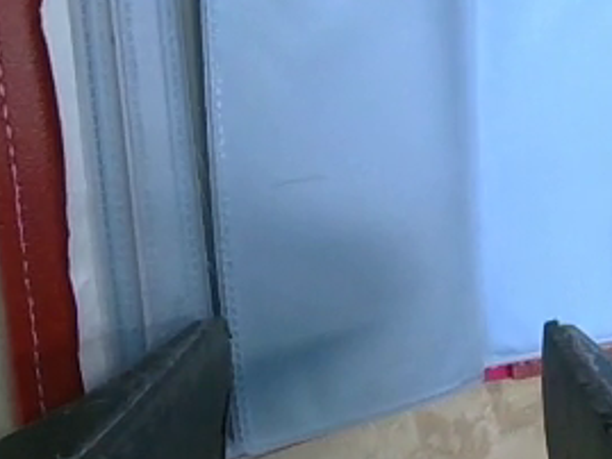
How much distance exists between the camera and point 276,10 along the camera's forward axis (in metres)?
0.149

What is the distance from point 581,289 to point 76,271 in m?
0.106

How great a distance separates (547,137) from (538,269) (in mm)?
28

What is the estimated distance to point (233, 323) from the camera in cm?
15.6

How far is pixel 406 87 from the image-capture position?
0.536 ft

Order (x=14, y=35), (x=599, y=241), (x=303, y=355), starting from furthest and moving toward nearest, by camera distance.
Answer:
(x=599, y=241), (x=303, y=355), (x=14, y=35)

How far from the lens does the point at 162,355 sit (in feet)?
0.421

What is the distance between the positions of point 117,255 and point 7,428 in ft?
0.104

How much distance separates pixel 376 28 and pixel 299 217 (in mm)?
37

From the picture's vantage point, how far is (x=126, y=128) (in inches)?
5.71

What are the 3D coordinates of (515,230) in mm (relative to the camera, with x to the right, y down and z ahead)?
(44, 0, 182)

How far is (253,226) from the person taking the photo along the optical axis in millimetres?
155

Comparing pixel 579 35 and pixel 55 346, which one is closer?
pixel 55 346

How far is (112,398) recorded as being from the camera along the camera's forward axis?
111mm

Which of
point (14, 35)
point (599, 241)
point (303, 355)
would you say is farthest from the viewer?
point (599, 241)

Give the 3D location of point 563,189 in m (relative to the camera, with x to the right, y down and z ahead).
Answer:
(0.055, -0.008, 0.184)

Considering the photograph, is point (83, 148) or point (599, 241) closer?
point (83, 148)

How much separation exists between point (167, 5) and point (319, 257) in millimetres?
50

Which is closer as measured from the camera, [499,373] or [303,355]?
[303,355]

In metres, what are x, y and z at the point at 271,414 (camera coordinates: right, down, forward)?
(-0.006, 0.033, 0.162)

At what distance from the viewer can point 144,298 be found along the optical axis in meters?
0.151

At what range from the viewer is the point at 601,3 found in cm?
17.9
